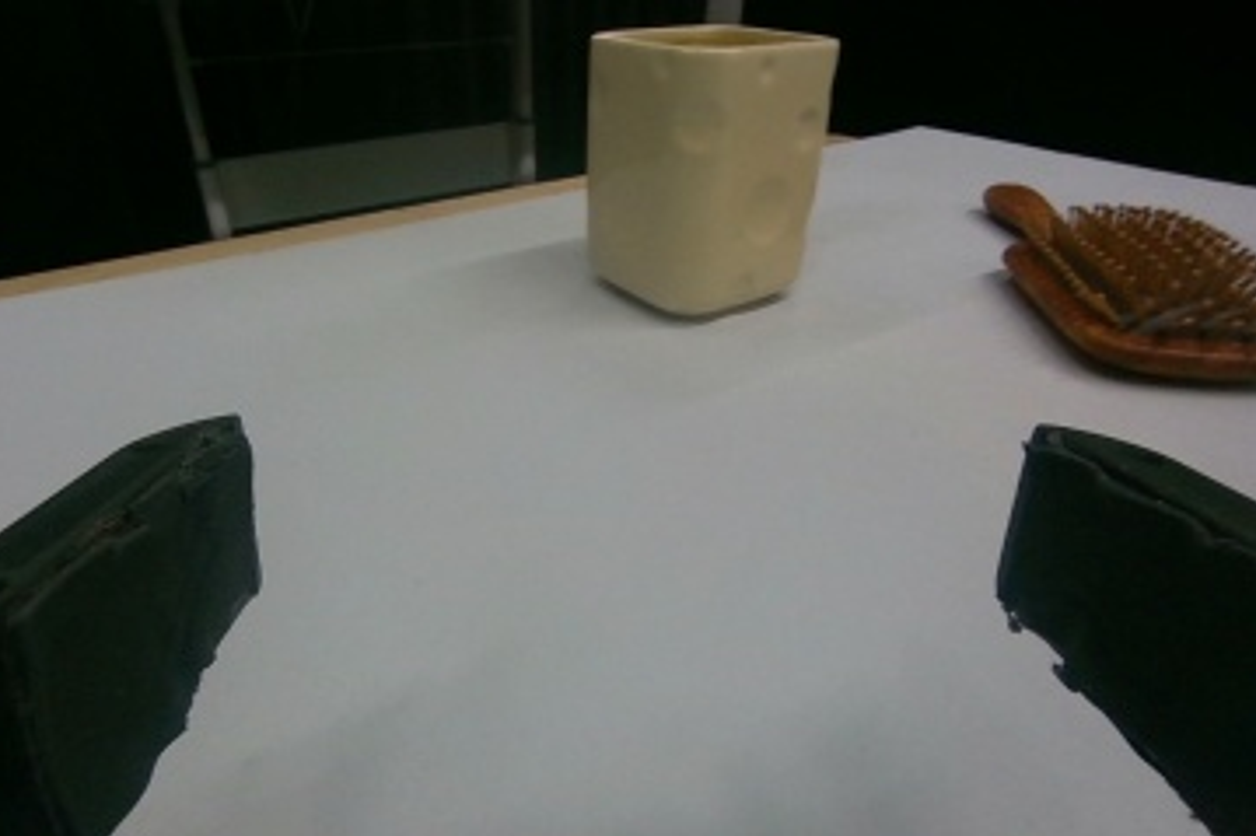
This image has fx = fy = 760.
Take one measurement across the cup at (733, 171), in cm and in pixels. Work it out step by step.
Actual span ≈ 9.8 cm
Edges: (589, 171), (816, 171)
Span in the image = 816 − 589 = 227 px
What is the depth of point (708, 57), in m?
0.278
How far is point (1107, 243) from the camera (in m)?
0.340
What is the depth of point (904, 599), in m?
0.196
